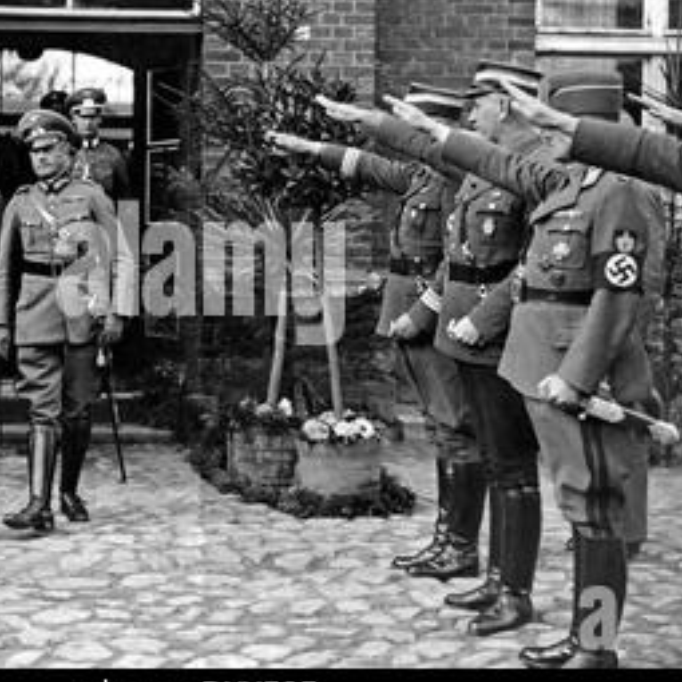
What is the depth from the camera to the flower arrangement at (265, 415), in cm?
768.0
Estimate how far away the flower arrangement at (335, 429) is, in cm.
732.4
